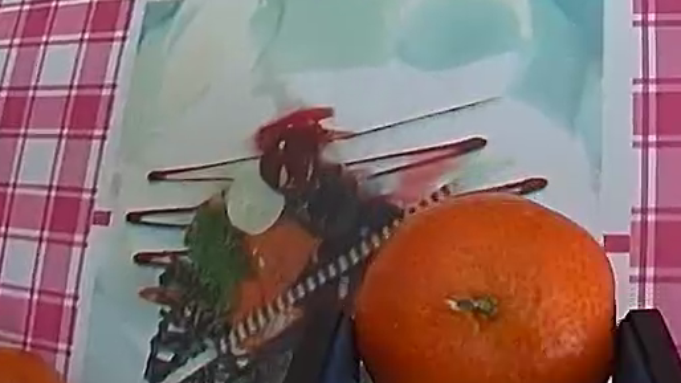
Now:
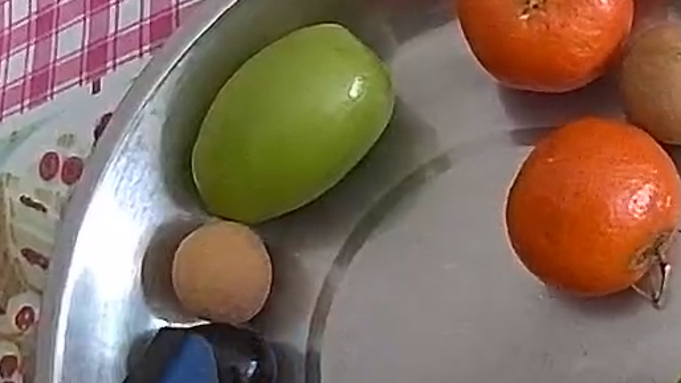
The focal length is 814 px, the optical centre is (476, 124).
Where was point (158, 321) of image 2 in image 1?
out of view
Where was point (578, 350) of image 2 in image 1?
out of view
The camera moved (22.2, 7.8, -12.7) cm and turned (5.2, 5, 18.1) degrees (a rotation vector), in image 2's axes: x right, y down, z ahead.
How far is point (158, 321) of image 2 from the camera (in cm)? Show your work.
In image 1: out of view, so can't triangulate
Depth by eye ≈ 19.5 cm
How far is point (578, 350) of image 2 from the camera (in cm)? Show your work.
In image 1: out of view, so can't triangulate
Depth by eye ≈ 17.8 cm
